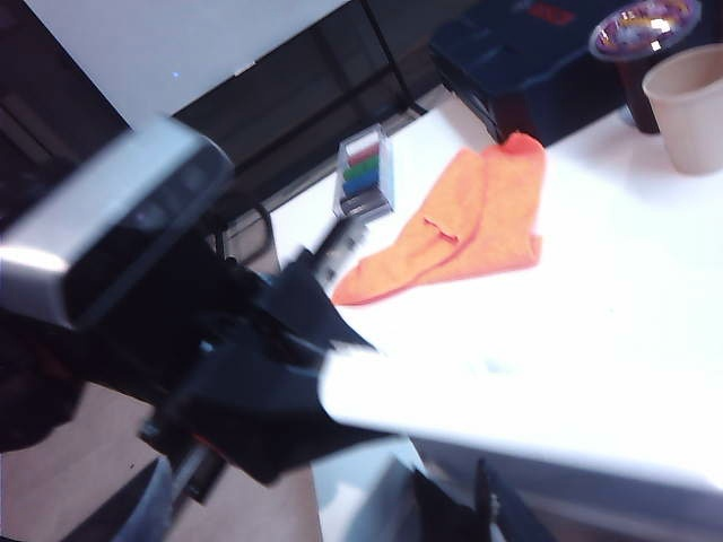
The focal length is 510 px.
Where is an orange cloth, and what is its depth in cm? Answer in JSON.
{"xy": [470, 230], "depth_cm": 56.5}
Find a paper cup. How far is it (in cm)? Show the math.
Location: (684, 87)
Endpoints: (682, 52), (682, 172)
Size in pixels = 172 - 52 = 120 px
Real size ~ 10.6 cm
Distance from the camera = focal length * real size / size in pixels = 510 * 10.6 / 120 = 45.0 cm
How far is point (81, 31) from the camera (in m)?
2.193
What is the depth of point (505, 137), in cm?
64.5
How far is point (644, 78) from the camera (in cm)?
48.9
